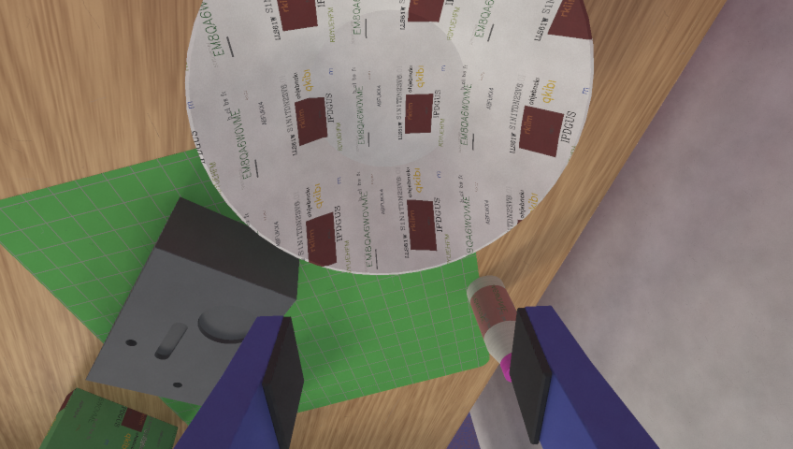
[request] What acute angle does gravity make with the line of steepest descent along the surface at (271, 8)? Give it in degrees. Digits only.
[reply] 49
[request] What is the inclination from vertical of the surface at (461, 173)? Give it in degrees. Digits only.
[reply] 50
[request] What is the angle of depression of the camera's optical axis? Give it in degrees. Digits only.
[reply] 53
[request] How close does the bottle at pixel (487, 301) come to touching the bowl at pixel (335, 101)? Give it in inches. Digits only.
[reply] 4
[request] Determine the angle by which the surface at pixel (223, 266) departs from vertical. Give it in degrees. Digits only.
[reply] 0
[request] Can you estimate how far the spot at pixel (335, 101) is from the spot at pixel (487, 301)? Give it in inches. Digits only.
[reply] 10
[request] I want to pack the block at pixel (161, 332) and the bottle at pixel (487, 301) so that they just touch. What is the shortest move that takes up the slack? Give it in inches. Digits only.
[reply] 7
